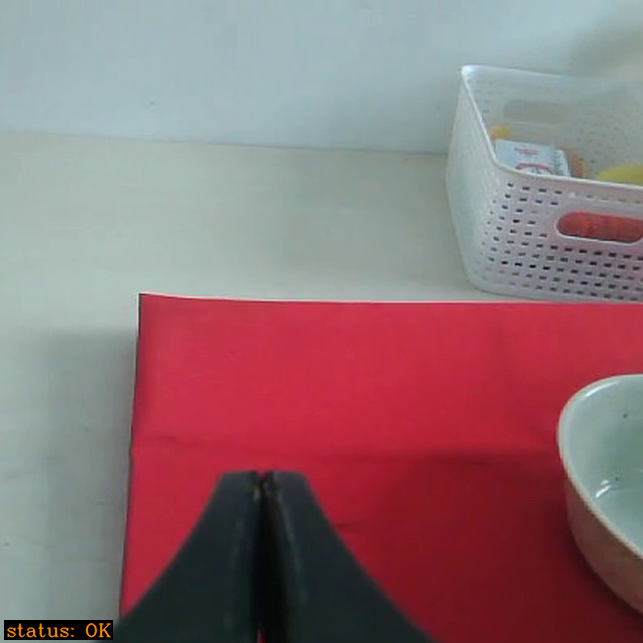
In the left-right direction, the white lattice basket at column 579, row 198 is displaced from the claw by 18.8cm right.
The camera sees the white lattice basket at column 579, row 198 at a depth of 44.3cm.
